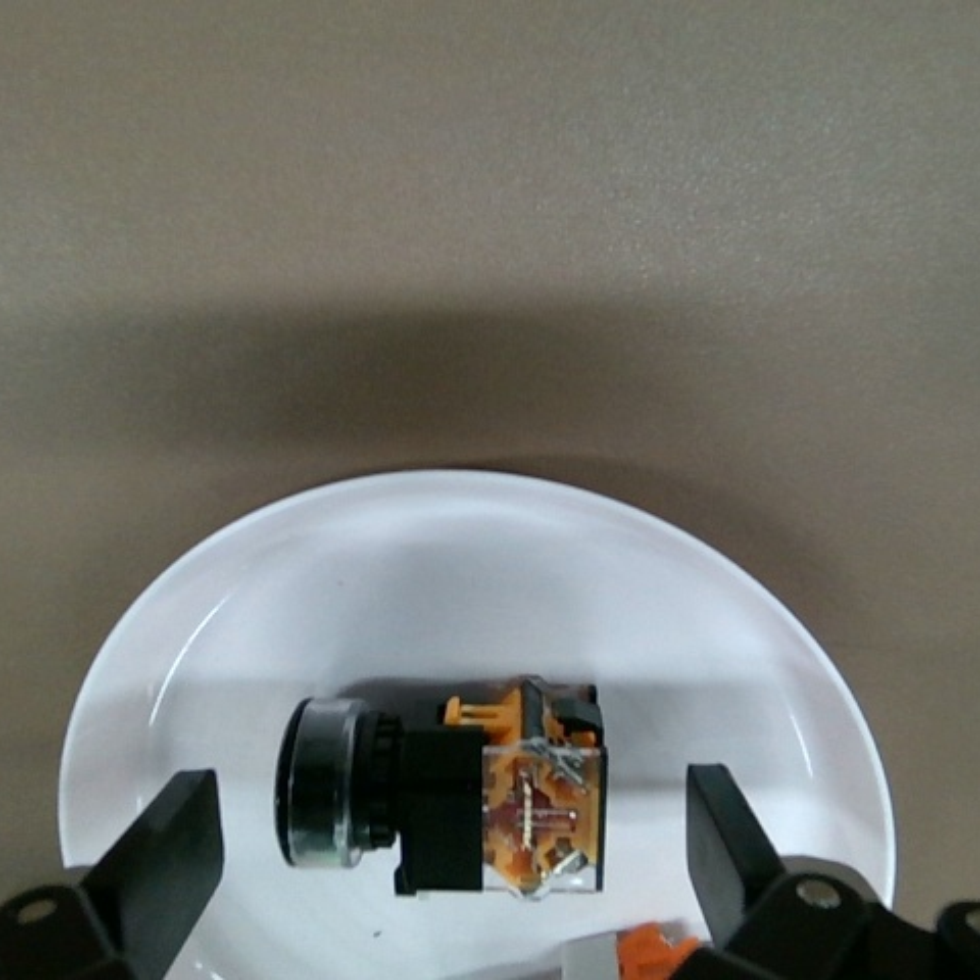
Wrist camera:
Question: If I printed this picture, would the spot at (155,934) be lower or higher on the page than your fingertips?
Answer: Lower.

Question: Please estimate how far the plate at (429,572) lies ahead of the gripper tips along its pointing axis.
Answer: Roughly 1.5 cm.

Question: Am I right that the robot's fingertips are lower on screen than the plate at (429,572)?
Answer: Yes.

